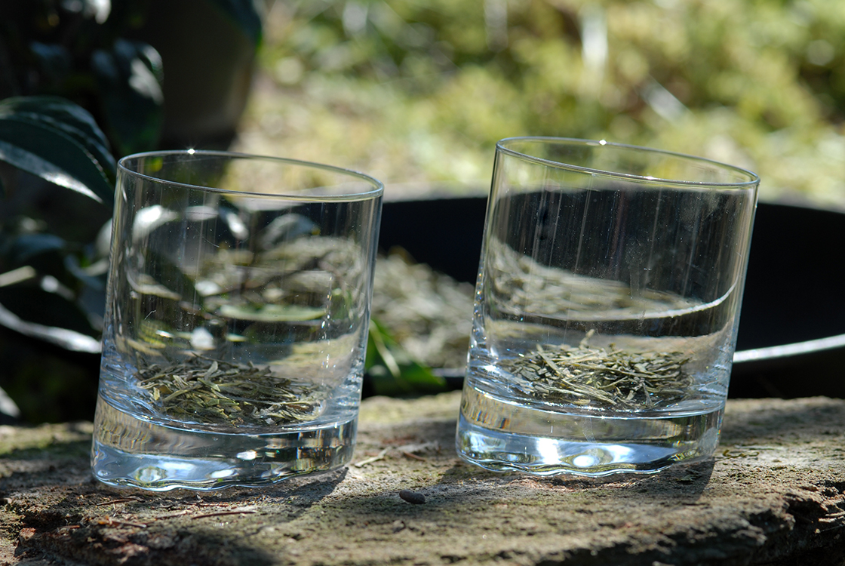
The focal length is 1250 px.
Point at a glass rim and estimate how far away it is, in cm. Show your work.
Pixel: (618, 174)
Endpoints: (496, 143), (757, 179)
Span in the image = √((757 - 496)² + (179 - 143)²) = 263 px
Actual span ≈ 8.0 cm
Depth = focal length · actual span / span in the image = 1250 · 8.0 / 263 = 38.0 cm
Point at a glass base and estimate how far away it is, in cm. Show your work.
Pixel: (208, 453)
Endpoints: (91, 453), (350, 455)
Span in the image = √((350 - 91)² + (455 - 453)²) = 259 px
Actual span ≈ 7.5 cm
Depth = focal length · actual span / span in the image = 1250 · 7.5 / 259 = 36.2 cm
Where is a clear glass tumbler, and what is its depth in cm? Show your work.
Pixel: (233, 320)
Endpoints: (190, 487), (274, 158)
Span in the image = √((274 - 190)² + (487 - 158)²) = 340 px
Actual span ≈ 10.0 cm
Depth = focal length · actual span / span in the image = 1250 · 10.0 / 340 = 36.8 cm
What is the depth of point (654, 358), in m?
0.377
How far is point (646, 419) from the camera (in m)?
0.370
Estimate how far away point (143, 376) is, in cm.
36.8
